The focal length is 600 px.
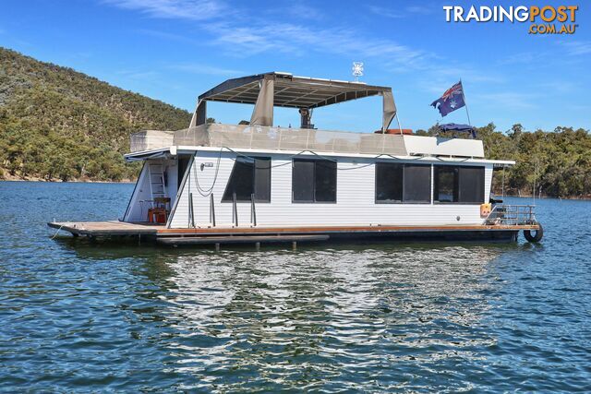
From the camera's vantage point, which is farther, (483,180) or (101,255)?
(483,180)

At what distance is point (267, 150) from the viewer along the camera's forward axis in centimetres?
1956

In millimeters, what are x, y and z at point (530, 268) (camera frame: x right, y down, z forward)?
(7156, 2193, 18125)

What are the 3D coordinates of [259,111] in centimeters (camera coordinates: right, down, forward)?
(-118, -284, 1970)

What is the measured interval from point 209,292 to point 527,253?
1373 centimetres

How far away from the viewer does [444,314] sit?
11.7 metres

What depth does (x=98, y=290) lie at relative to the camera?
12734 mm

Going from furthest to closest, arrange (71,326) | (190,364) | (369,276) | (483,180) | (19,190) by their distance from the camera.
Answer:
(19,190)
(483,180)
(369,276)
(71,326)
(190,364)

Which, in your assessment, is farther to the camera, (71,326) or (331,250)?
(331,250)

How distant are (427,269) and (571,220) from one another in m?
35.1

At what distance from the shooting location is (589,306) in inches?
515

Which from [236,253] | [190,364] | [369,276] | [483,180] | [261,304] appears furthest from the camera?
[483,180]

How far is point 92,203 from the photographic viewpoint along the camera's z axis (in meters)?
45.9

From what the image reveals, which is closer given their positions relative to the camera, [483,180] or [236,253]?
[236,253]

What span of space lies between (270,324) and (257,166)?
31.8 ft

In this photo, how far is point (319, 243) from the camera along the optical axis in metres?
20.3

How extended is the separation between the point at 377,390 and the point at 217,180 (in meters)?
12.2

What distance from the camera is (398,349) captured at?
371 inches

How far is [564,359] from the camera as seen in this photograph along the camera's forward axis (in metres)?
9.30

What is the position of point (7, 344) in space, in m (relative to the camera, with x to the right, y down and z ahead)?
(-4.34, 2.23, 8.98)

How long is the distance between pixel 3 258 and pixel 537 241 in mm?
20163

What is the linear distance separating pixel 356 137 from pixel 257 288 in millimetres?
9229

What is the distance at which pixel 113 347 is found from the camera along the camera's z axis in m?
9.03
